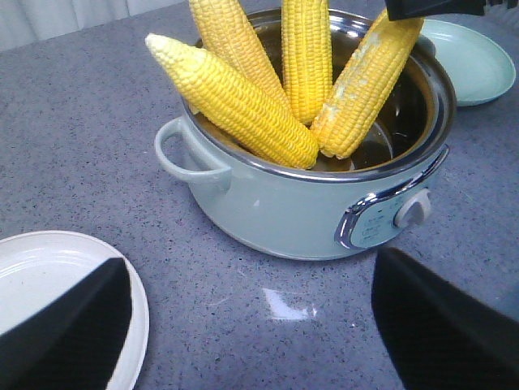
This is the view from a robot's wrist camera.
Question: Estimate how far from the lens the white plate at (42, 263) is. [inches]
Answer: Roughly 14.6 in.

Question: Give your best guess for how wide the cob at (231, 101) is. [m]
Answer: Approximately 0.044 m.

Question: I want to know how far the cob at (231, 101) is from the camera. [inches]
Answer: I'd say 12.2 in.

